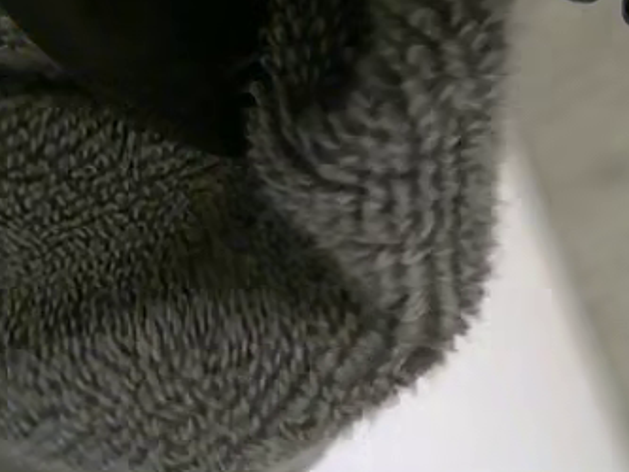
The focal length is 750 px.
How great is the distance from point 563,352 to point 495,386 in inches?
5.65

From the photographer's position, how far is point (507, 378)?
44.1cm

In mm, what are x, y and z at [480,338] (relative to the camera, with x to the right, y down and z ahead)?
(97, 59, 430)

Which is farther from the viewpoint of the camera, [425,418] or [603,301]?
[603,301]

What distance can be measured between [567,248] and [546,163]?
0.07m

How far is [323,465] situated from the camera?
28.2cm

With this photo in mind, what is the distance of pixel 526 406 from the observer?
17.59 inches

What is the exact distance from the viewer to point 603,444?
21.20 inches

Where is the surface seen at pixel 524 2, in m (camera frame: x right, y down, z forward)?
(0.180, -0.201, 0.619)

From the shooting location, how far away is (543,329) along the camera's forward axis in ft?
1.71

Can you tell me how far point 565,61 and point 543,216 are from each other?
0.429 feet

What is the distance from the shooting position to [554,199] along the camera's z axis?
2.012 ft

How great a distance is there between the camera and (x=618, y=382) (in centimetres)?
59.1

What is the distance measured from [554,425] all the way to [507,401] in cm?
6.6

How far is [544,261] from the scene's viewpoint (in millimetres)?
582

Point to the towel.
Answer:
(184, 293)

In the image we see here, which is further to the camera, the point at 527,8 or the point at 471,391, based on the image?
the point at 527,8
